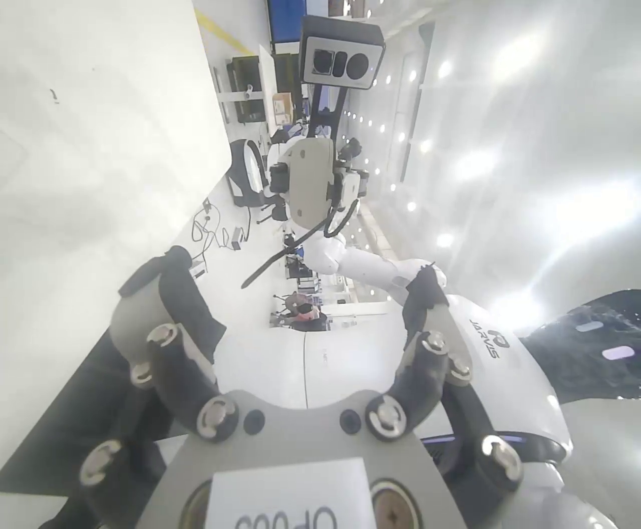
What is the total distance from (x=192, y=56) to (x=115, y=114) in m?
0.355

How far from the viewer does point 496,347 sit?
37.4 cm

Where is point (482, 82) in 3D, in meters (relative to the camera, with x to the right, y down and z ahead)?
(2.732, -2.831, 3.505)

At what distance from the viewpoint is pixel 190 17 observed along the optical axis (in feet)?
1.674

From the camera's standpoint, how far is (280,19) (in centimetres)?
419.4

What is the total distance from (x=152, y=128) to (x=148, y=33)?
0.158 m

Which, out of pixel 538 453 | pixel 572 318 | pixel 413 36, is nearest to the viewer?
pixel 538 453

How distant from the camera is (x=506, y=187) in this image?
10.606 ft

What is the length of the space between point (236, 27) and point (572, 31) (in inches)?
160.65

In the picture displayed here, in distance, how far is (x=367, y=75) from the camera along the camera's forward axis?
0.186 m

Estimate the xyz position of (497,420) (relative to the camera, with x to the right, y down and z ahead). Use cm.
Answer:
(27.7, 23.1, 32.8)

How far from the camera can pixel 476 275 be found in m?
3.663

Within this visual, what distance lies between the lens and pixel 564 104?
265.5 cm

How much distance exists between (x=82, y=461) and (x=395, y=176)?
20.402ft

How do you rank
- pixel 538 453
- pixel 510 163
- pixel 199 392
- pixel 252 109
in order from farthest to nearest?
pixel 510 163 → pixel 252 109 → pixel 538 453 → pixel 199 392

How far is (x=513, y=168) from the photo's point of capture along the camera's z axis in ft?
10.341

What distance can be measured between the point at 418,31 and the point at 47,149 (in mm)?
6928

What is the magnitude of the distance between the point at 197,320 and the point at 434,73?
20.132 feet

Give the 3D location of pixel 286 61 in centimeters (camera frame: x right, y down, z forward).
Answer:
(-27.0, -243.8, 271.1)

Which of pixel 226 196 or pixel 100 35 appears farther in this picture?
pixel 226 196

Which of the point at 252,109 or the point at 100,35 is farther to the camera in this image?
the point at 252,109

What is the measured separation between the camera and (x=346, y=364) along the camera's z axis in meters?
0.415

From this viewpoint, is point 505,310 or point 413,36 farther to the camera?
point 413,36
